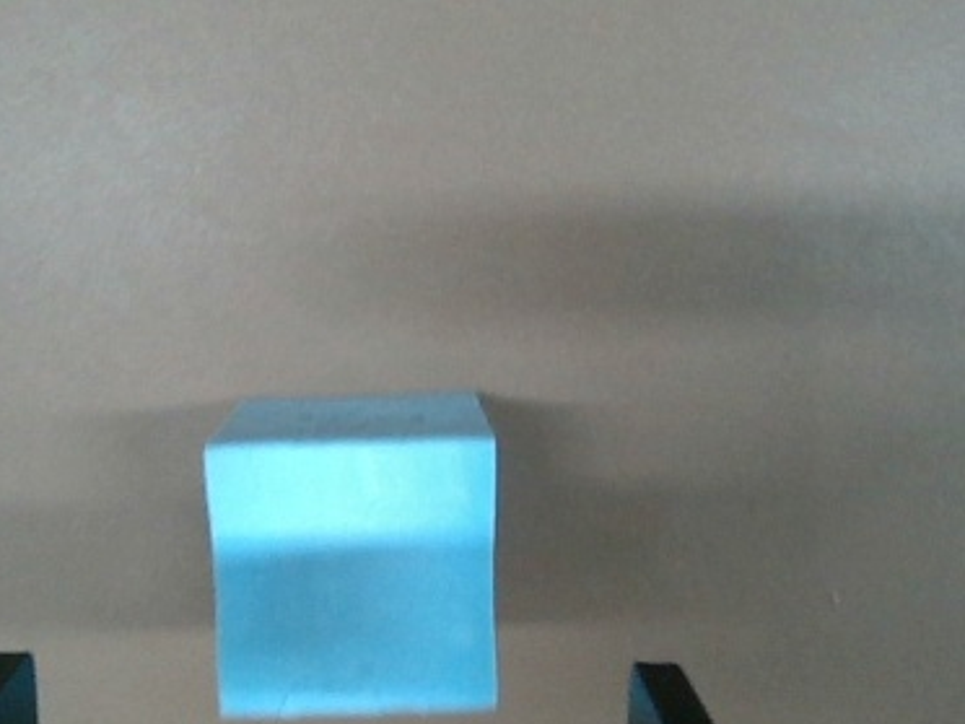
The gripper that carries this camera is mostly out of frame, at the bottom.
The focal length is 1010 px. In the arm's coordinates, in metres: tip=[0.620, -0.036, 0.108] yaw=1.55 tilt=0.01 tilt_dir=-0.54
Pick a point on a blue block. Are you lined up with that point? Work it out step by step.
Blue block: at (351, 504)
Spot straight below the gripper: (347, 627)
Offset right in the picture: about 0.001 m
Offset up in the picture: about 0.025 m
Picture right, in the arm's axes = (cos(yaw), sin(yaw)) = (cos(1.55), sin(1.55)) = (0.021, 1.000)
Picture up, in the arm's axes = (-sin(yaw), cos(yaw)) = (-1.000, 0.021)
Move = offset right * picture right + offset up * picture up = 0.001 * (0.021, 1.000) + 0.025 * (-1.000, 0.021) = (-0.025, 0.002) m
Target = tip + move = (0.620, -0.036) + (-0.025, 0.002) = (0.595, -0.034) m
Length of the move = sqrt((-0.025)^2 + 0.002^2) = 0.025 m
Lined up (within 0.02 m)? 0.025 >= 0.02, so no
